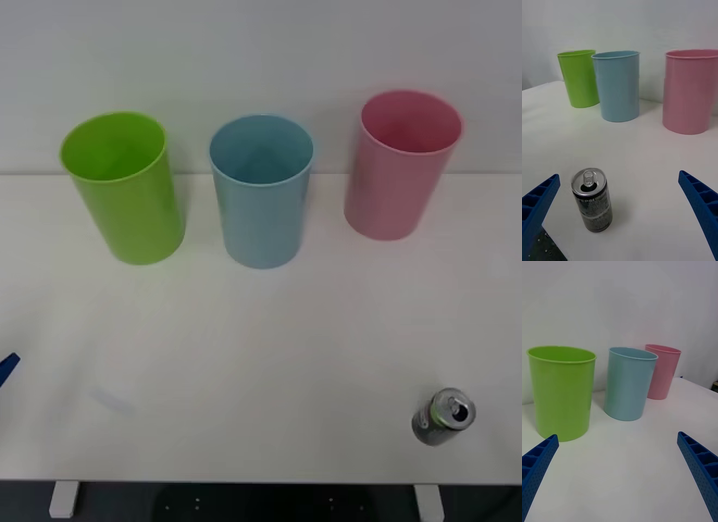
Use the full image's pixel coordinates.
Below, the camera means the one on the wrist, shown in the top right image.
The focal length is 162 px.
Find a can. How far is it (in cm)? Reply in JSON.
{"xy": [593, 200], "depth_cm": 22.0}
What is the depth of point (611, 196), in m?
0.327
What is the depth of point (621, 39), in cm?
68.8
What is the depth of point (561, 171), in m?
0.398
